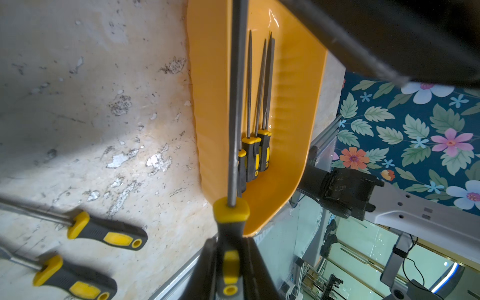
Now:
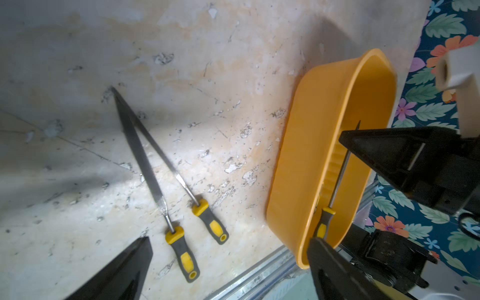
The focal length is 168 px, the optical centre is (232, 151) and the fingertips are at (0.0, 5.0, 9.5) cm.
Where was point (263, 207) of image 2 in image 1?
[197, 186]
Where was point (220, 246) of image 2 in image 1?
[146, 247]
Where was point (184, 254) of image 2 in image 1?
[76, 284]
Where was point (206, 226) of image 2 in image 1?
[102, 241]
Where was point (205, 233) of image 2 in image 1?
[108, 246]
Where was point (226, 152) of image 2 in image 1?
[95, 143]
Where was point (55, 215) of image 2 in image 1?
out of view
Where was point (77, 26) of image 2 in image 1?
out of view
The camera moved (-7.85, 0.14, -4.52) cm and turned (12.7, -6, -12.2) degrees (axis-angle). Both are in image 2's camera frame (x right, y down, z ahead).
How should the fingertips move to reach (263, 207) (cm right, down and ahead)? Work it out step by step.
Match in image 1: (197, 186)
Lens distortion: small
With the camera's turn undone = (197, 186) rotated by (-12.7, 6, 12.2) degrees = (202, 219)
Shift in x = 202 - 263 = -61 px
Pixels from centre = 202 - 232 = -30 px
Depth = (focal length * move right - pixels from centre * move ahead) / shift = (168 * (-7.85) - (-30) * (-4.52)) / (-61) = (-1318.8 - 135.6) / (-61) = -1454.4 / (-61) = 23.8 cm
Right of the camera ~ 4.5 cm
Down from the camera ~ 7.6 cm
Offset = (right, down, depth) - fingertips = (4.5, 7.6, 23.8) - (0.0, 5.0, 9.5) = (4.5, 2.6, 14.3) cm
Would closing now pinch that exact spot? no
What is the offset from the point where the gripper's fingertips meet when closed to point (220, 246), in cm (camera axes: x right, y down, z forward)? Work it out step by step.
Match in image 1: (146, 247)
Lens distortion: small
With the camera's turn undone = (146, 247) rotated by (-12.7, 6, 12.2) degrees = (132, 274)
Shift in x = 132 - 220 = -88 px
Pixels from centre = 132 - 232 = -100 px
Depth = (focal length * move right - pixels from centre * move ahead) / shift = (168 * (-7.85) - (-100) * (-4.52)) / (-88) = (-1318.8 - 452) / (-88) = -1770.8 / (-88) = 20.1 cm
Right of the camera ~ -1.3 cm
Down from the camera ~ 10.8 cm
Offset = (right, down, depth) - fingertips = (-1.3, 10.8, 20.1) - (0.0, 5.0, 9.5) = (-1.3, 5.8, 10.6) cm
Would closing now pinch that exact spot? no
